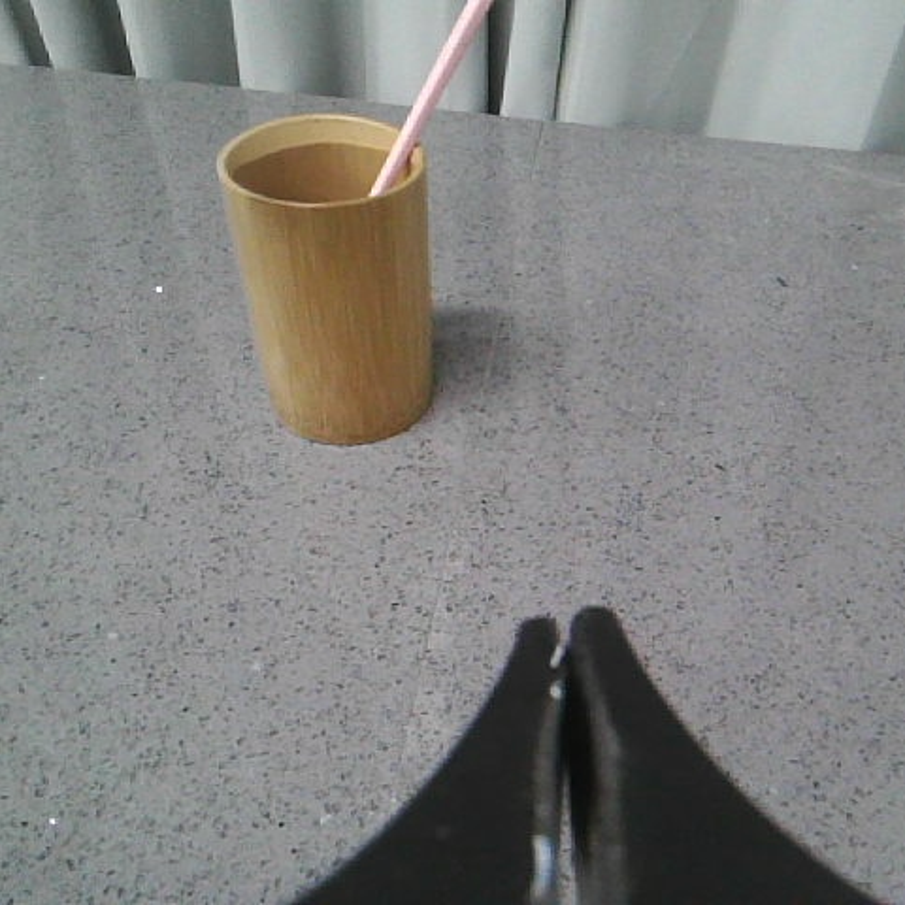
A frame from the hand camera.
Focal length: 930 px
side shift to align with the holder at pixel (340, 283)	9.6 centimeters to the left
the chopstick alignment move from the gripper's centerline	6.0 centimeters to the left; 6.7 centimeters up
